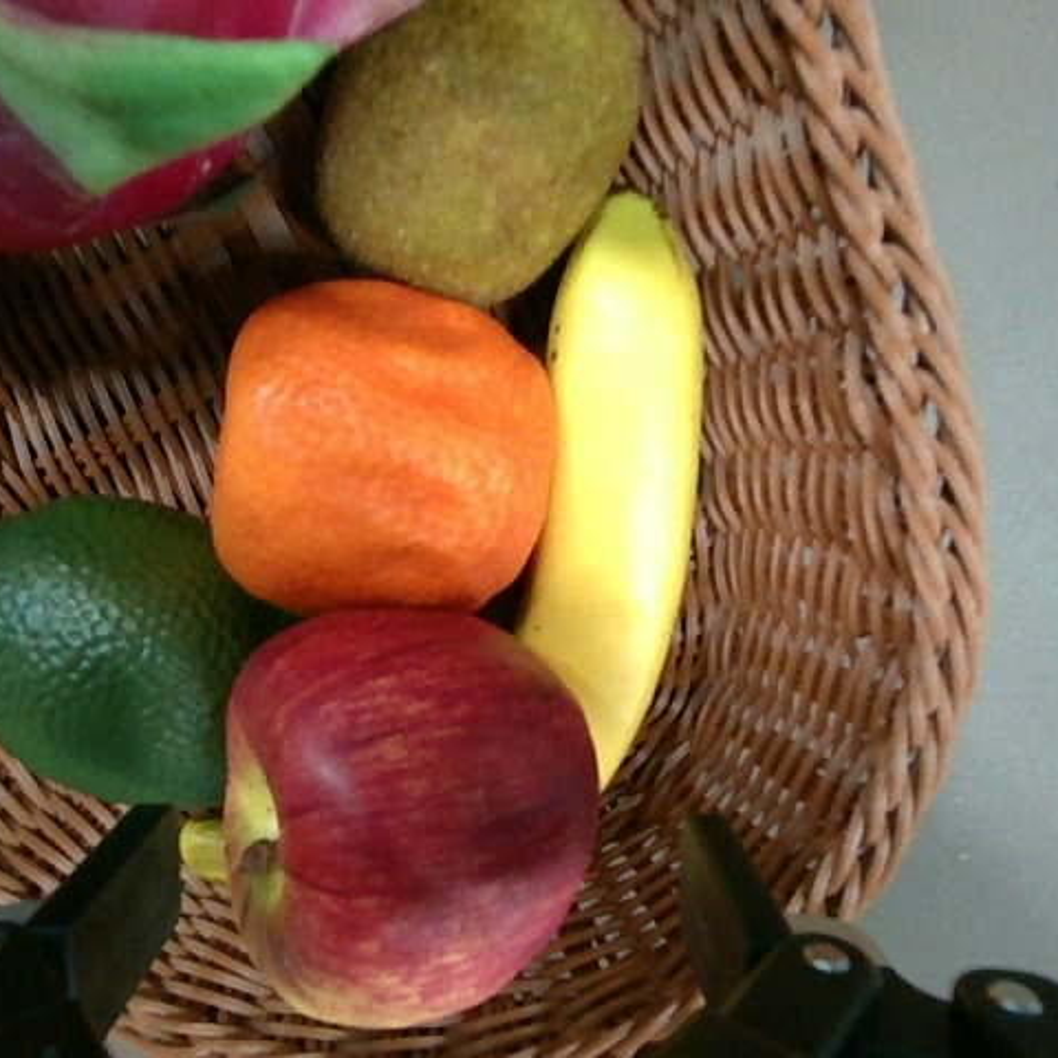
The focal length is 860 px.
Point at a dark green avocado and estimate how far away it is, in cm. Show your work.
Location: (93, 646)
Edge pixels: (51, 782), (159, 505)
Apparent span = √((159 - 51)² + (782 - 505)²) = 297 px
True span ≈ 6.2 cm
Distance from the camera = focal length · true span / apparent span = 860 · 6.2 / 297 = 18.0 cm
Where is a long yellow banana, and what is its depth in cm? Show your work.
Location: (622, 474)
Edge pixels: (554, 483), (695, 499)
Apparent span = √((695 - 554)² + (499 - 483)²) = 142 px
True span ≈ 3.0 cm
Distance from the camera = focal length · true span / apparent span = 860 · 3.0 / 142 = 18.2 cm
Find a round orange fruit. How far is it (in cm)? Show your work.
Location: (382, 441)
Edge pixels: (221, 432), (554, 473)
Apparent span = √((554 - 221)² + (473 - 432)²) = 336 px
True span ≈ 6.1 cm
Distance from the camera = focal length · true span / apparent span = 860 · 6.1 / 336 = 15.6 cm
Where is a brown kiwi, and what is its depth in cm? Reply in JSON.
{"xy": [479, 133], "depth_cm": 15.1}
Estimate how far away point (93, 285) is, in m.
0.204
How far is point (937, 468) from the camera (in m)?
0.156
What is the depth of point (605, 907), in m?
0.217
